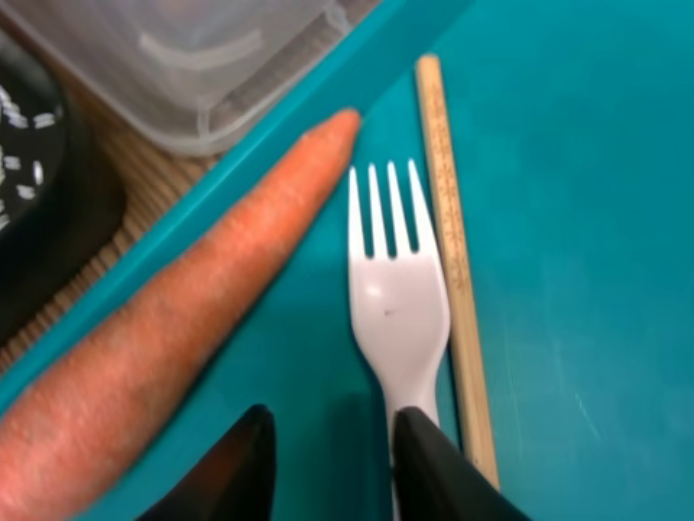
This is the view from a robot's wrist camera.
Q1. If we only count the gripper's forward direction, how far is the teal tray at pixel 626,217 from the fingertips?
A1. 5.4 centimeters

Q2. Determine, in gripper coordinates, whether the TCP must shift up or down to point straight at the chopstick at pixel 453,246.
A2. Up

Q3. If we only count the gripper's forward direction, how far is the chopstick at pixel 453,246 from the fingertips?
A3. 4.4 centimeters

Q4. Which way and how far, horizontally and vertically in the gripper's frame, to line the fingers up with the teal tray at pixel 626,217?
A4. 8.3 centimeters to the right, 2.7 centimeters up

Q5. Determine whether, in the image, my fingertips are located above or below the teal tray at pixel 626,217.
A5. Below

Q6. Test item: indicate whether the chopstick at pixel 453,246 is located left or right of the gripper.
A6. Right

